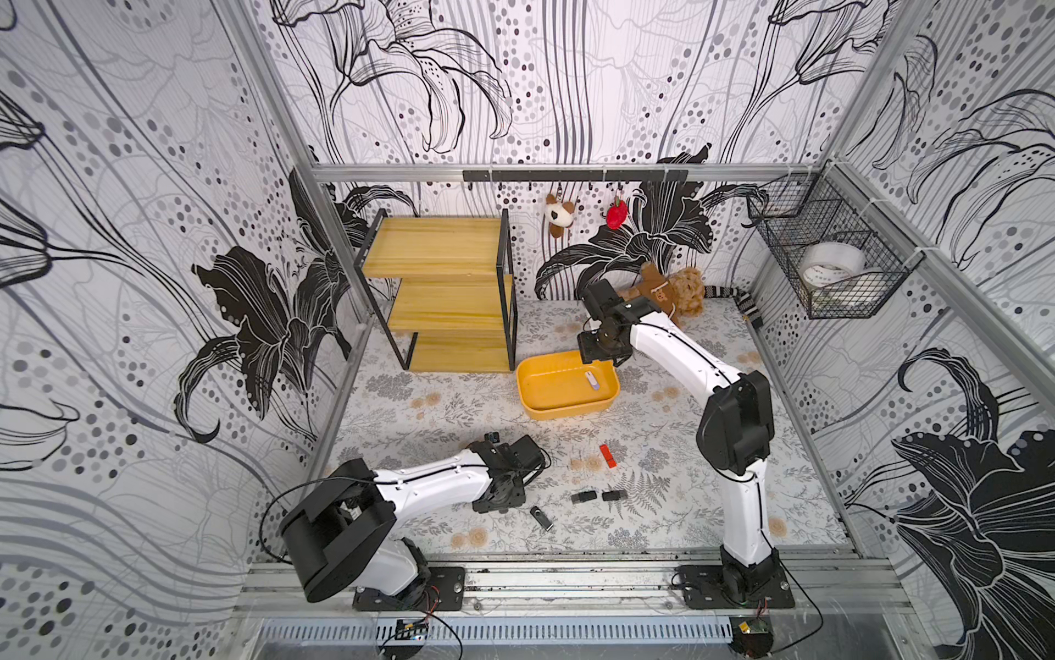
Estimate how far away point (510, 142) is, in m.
0.903
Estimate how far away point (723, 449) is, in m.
0.539
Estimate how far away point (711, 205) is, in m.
1.039
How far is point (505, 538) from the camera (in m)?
0.816
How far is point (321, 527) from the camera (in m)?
0.452
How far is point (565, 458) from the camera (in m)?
0.920
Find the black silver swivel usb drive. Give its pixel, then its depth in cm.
(544, 522), 82.8 cm
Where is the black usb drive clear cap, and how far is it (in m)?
(576, 499), 0.861 m
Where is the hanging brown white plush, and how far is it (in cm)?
(559, 215), 96.3 cm
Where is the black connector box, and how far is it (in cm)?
(753, 634), 72.6 cm
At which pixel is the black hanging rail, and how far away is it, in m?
(670, 176), 0.928 m
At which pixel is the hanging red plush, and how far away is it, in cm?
(617, 214), 96.3 cm
